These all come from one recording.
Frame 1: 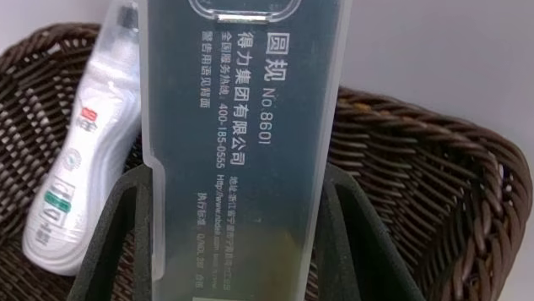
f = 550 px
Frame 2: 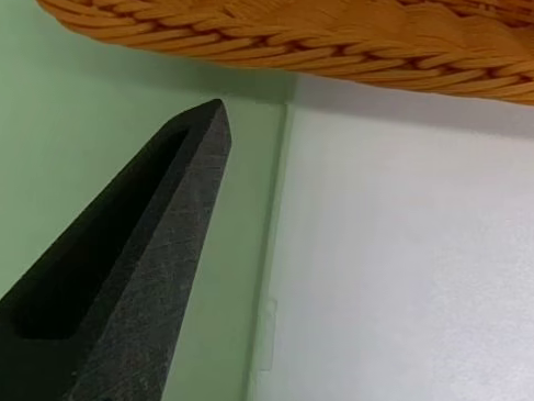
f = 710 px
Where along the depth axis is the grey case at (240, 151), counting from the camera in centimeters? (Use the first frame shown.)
About 10.1 cm
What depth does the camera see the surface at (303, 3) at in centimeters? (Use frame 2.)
About 26.9 cm
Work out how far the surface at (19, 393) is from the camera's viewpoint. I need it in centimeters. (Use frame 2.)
About 7.4 cm
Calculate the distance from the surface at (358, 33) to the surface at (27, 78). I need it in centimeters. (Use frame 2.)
About 16.4 cm
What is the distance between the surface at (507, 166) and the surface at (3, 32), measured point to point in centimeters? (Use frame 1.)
About 39.0 cm
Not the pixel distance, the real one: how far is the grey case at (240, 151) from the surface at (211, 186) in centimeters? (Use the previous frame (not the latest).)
About 0.9 cm
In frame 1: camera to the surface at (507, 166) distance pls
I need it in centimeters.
About 23.0 cm
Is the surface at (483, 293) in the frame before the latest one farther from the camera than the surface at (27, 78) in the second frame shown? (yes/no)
No
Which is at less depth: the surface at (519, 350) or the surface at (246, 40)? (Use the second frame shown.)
The surface at (246, 40)
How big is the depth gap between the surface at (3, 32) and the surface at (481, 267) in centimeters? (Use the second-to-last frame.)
About 24.7 cm
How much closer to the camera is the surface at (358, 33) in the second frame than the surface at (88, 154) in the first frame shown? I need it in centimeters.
5.2 cm
